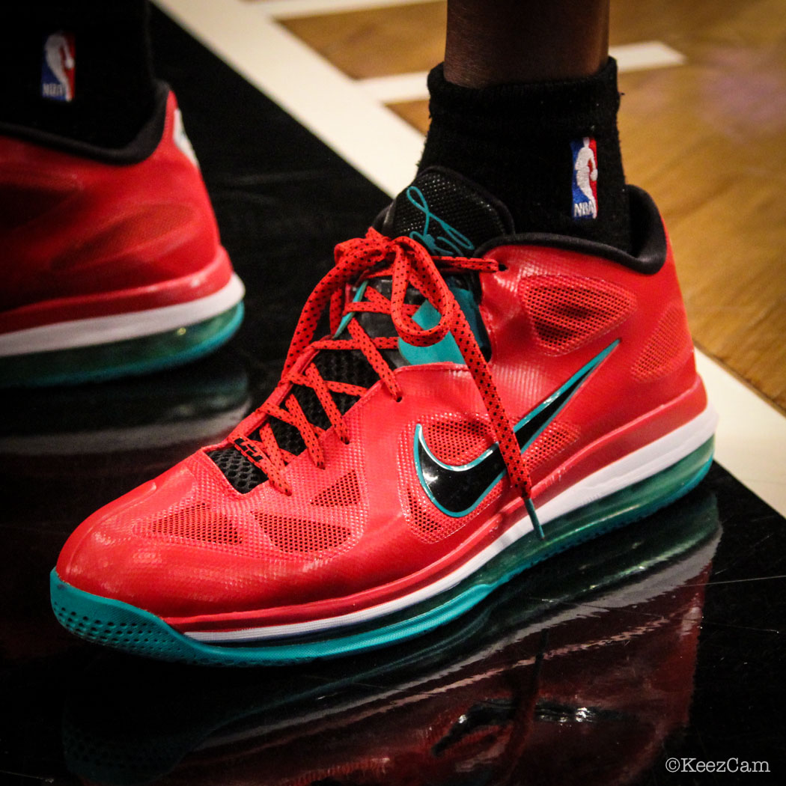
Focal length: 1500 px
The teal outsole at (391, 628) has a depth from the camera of 60.8 centimetres.
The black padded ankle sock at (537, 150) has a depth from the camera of 62.1 centimetres.
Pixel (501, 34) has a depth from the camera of 60.6 centimetres.
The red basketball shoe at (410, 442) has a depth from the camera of 61.4 centimetres.
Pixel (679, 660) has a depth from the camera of 60.9 centimetres.
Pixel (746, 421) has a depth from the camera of 77.2 centimetres.
